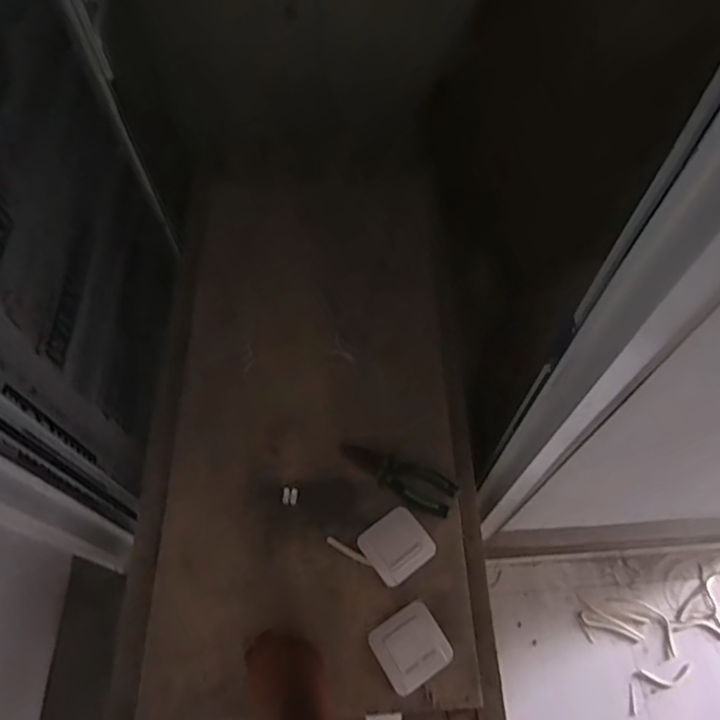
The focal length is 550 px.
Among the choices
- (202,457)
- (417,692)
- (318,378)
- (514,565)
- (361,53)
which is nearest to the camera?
(417,692)

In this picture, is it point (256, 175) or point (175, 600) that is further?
point (256, 175)

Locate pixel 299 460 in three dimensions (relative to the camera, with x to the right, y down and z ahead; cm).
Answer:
(-8.3, 14.3, 77.6)

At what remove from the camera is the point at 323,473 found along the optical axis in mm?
765

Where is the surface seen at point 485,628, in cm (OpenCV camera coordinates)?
(15.5, 33.2, 65.1)

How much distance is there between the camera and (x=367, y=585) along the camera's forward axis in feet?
2.208

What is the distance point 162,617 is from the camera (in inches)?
26.20

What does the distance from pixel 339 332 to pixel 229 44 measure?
1.765ft

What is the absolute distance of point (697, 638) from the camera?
1183 mm

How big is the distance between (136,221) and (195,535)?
580 millimetres

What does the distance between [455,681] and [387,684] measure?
7.9 centimetres

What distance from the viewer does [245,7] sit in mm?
945

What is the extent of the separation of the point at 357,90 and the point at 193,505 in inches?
29.03

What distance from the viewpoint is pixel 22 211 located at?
2.253ft

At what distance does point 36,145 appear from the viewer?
0.720 meters

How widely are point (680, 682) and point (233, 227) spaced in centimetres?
135.6

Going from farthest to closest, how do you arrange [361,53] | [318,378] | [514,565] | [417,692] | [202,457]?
[514,565] > [361,53] > [318,378] > [202,457] > [417,692]

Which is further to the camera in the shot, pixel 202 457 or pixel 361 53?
pixel 361 53

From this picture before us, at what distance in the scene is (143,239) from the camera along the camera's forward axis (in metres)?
1.014

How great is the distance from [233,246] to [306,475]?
466mm

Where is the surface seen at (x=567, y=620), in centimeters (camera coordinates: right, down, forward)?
(48.4, 60.6, 121.3)

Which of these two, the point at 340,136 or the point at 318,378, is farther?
the point at 340,136

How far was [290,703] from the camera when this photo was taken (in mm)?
537
